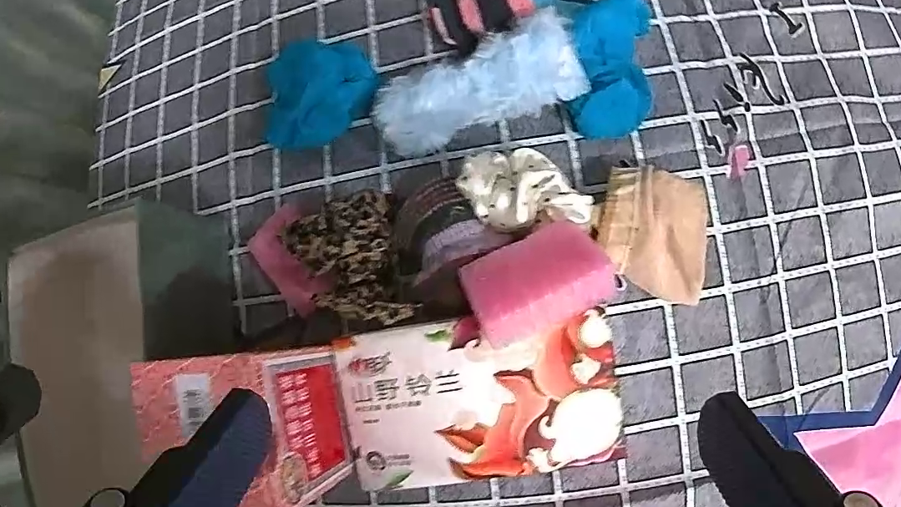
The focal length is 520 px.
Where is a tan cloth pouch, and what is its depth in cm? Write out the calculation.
Position in the image: (656, 230)
Edges: (647, 291), (658, 169)
Apparent size = sqrt((658 - 647)^2 + (291 - 169)^2) = 122 px
Actual size: about 7.3 cm
Depth = focal length * actual size / apparent size = 520 * 7.3 / 122 = 31.1 cm
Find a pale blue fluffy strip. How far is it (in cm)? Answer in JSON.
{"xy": [484, 81], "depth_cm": 28.8}
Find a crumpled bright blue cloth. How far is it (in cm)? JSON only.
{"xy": [317, 92], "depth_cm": 31.9}
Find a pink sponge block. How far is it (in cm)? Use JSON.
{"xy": [539, 280], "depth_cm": 24.9}
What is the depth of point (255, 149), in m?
0.373
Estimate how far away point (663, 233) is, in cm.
28.4
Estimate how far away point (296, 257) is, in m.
0.333
